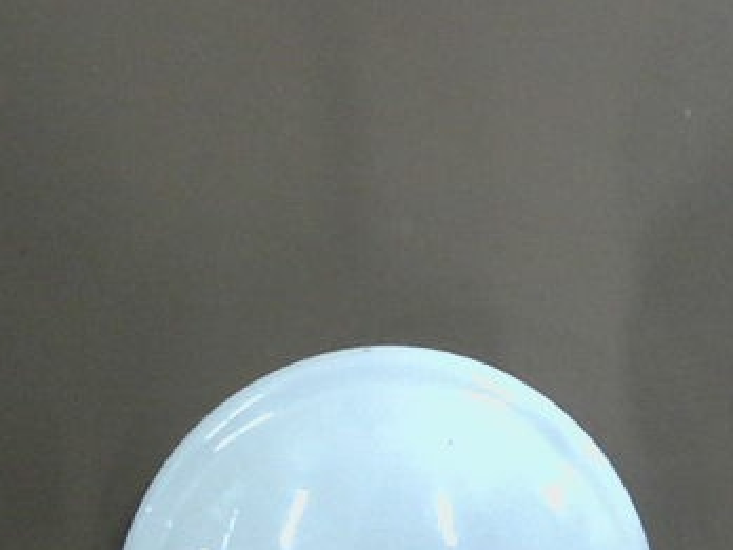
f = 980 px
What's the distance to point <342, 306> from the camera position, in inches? 8.4 in
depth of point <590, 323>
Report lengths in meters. 0.212 m
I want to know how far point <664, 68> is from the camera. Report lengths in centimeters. 21.2 cm
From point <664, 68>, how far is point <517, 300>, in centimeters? 6.1 cm
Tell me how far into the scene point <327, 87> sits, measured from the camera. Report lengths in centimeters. 21.3 cm
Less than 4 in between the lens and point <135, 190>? no
